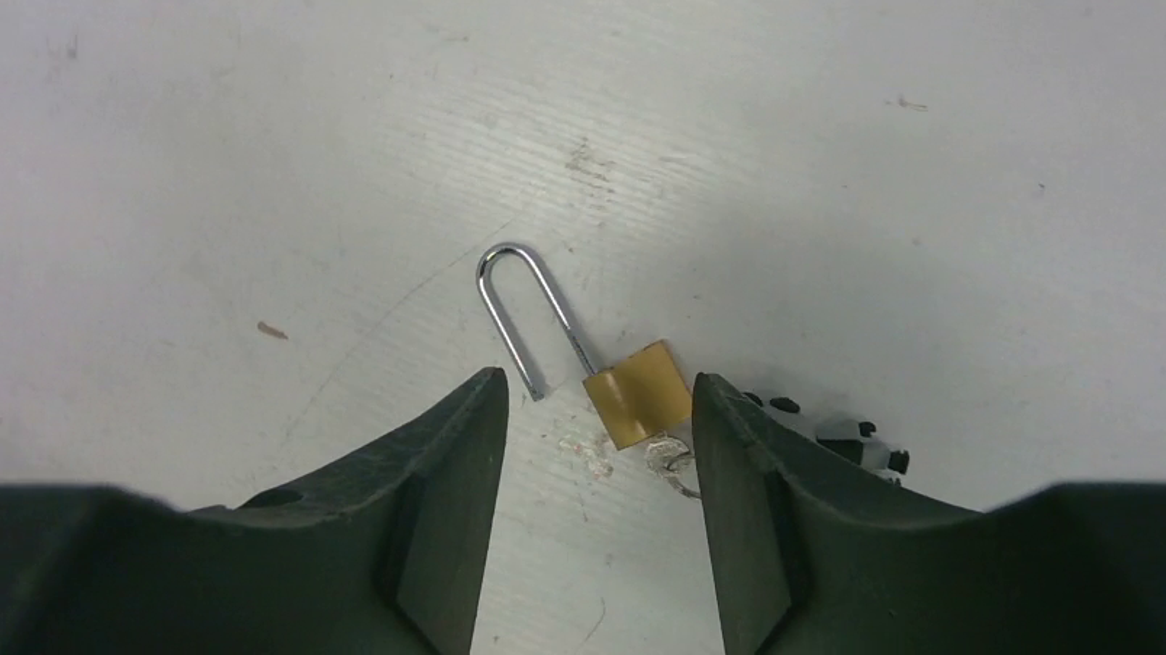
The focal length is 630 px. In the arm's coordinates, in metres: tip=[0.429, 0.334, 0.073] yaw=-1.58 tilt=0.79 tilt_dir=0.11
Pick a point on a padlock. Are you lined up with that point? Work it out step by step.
Padlock: pixel (638, 393)
Going straight down, the gripper lands at: (622, 343)
Error right in the image ≈ 0.006 m
Error up in the image ≈ -0.015 m
Image right, in the arm's axes = (cos(yaw), sin(yaw)) = (cos(-1.58), sin(-1.58)) = (-0.009, -1.000)
Image up, in the arm's axes = (-sin(yaw), cos(yaw)) = (1.000, -0.009)
Move = error right × image right + error up × image up = 0.006 × (-0.009, -1.000) + (-0.015) × (1.000, -0.009) = (-0.015, -0.006) m
Goal = tip + move = (0.429, 0.334) + (-0.015, -0.006) = (0.414, 0.328) m
Distance to move = √((-0.015)² + (-0.006)²) = 0.016 m
Lined up (within 0.02 m)? 0.016 < 0.02, so yes
